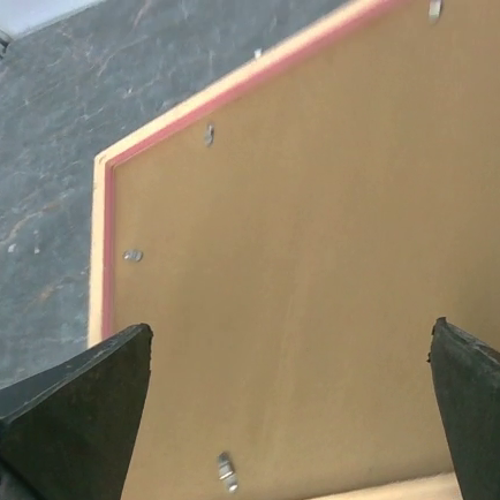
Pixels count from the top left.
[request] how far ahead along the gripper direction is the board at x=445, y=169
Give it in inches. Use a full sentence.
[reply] The along-axis distance from the fingertips to the board at x=445, y=169 works out to 6.1 in.
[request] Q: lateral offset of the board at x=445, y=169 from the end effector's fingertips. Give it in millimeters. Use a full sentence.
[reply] The lateral offset of the board at x=445, y=169 from the gripper fingertips is 91 mm right.
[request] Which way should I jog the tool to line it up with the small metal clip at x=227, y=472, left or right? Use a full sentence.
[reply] Relative to my fingers, the small metal clip at x=227, y=472 is on my left.
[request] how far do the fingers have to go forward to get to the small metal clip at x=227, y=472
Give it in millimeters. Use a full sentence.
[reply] Depth-wise, along the approach, the small metal clip at x=227, y=472 lies in front of the fingers by 19 mm.
